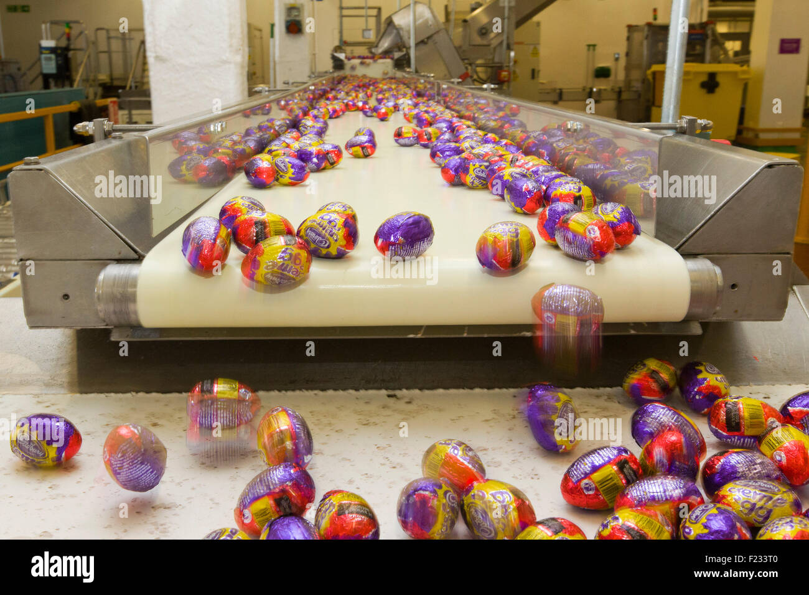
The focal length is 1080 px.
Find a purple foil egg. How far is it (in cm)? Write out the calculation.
Pixel: (737, 468)
Edges: (701, 473), (774, 463)
Size in the image = √((774 - 701)² + (473 - 463)²) = 74 px
Actual size ≈ 5.0 cm
Depth = focal length × actual size / size in the image = 1080 × 5.0 / 74 = 73.0 cm
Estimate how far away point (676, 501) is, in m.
0.701
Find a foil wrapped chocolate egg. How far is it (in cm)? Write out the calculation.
Pixel: (662, 496)
Edges: (618, 495), (704, 498)
Size in the image = √((704 - 618)² + (498 - 495)²) = 86 px
Actual size ≈ 5.6 cm
Depth = focal length × actual size / size in the image = 1080 × 5.6 / 86 = 70.3 cm
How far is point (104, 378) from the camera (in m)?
0.934
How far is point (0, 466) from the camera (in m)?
0.801
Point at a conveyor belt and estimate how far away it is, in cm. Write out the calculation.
Pixel: (401, 299)
Edges: (150, 254), (684, 262)
Size in the image = √((684 - 150)² + (262 - 254)²) = 534 px
Actual size ≈ 43.2 cm
Depth = focal length × actual size / size in the image = 1080 × 43.2 / 534 = 87.4 cm
